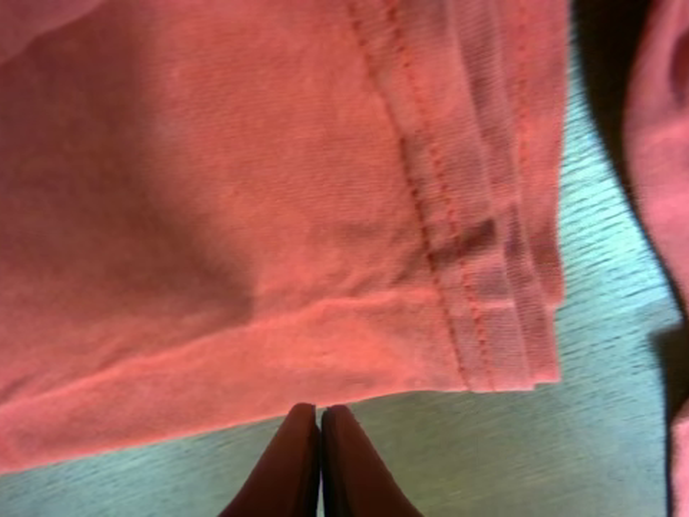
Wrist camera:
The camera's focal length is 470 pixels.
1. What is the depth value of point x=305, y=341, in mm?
approx. 126mm
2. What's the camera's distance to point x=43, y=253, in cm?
approx. 10.5cm
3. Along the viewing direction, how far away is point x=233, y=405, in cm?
approx. 14.0cm
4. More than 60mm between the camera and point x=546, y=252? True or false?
true
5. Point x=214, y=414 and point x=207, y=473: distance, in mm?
approx. 34mm
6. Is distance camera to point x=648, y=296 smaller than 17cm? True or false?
true
